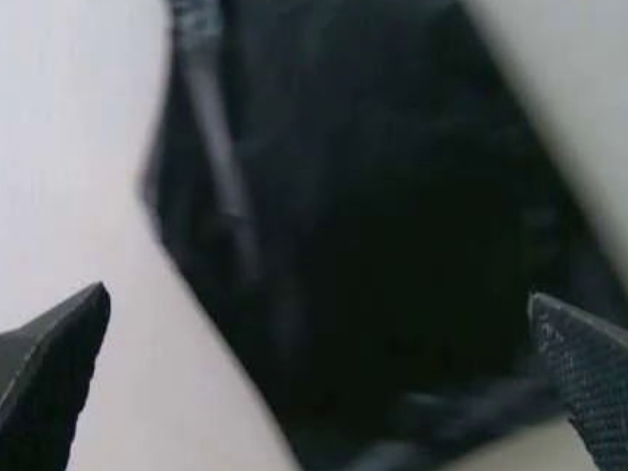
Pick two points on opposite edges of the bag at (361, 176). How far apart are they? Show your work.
True size ≈ 29.3 cm
Edge pixels: (185, 278), (509, 92)
Size in pixels = sqrt((509 - 185)^2 + (278 - 92)^2) = 374 px
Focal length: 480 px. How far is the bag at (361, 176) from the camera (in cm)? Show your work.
Distance from the camera = focal length * true size / size in pixels = 480 * 29.3 / 374 = 37.6 cm
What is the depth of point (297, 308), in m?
0.43
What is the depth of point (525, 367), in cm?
36.5
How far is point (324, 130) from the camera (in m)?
0.37
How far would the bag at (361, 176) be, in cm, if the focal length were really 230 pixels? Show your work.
Distance from the camera = focal length * true size / size in pixels = 230 * 29.3 / 374 = 18.0 cm
